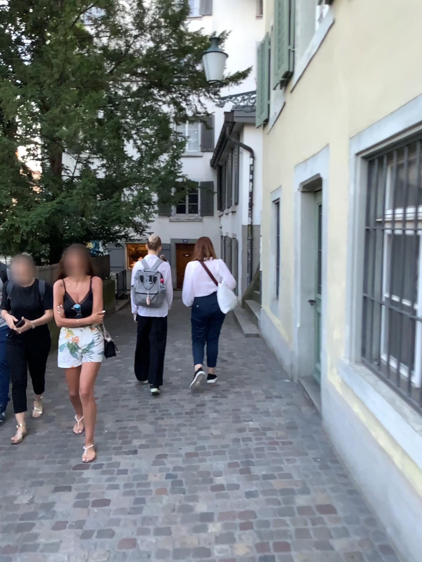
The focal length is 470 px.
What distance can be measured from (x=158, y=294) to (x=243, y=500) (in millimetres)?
2559

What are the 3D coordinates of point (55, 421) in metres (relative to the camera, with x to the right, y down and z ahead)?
(-1.41, 1.33, 4.22)

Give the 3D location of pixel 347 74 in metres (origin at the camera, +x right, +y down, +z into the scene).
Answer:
(0.90, -1.31, 3.04)

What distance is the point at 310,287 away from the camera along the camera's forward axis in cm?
494

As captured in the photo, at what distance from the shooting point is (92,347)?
140 inches

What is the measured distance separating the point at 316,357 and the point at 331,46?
119 inches

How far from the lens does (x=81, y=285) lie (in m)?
3.55

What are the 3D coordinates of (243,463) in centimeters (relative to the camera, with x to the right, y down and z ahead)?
(24, 131, 324)

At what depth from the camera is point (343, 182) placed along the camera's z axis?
3.10 meters

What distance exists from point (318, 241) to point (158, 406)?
7.50 feet

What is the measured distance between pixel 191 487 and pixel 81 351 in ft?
4.25

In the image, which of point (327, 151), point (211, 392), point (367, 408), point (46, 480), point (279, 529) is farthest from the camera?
point (211, 392)

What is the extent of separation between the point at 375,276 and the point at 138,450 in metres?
2.16

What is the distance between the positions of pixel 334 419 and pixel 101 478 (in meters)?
1.70

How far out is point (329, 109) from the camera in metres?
3.48

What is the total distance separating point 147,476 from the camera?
10.2 ft

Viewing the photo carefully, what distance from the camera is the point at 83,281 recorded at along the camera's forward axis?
356 cm

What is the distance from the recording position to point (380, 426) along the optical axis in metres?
2.50

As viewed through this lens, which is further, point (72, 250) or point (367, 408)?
point (72, 250)

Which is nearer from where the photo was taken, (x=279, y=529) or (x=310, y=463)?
(x=279, y=529)

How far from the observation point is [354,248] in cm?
311

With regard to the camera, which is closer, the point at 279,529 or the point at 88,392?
the point at 279,529

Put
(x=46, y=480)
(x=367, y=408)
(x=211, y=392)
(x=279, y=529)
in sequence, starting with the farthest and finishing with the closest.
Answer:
(x=211, y=392)
(x=46, y=480)
(x=367, y=408)
(x=279, y=529)
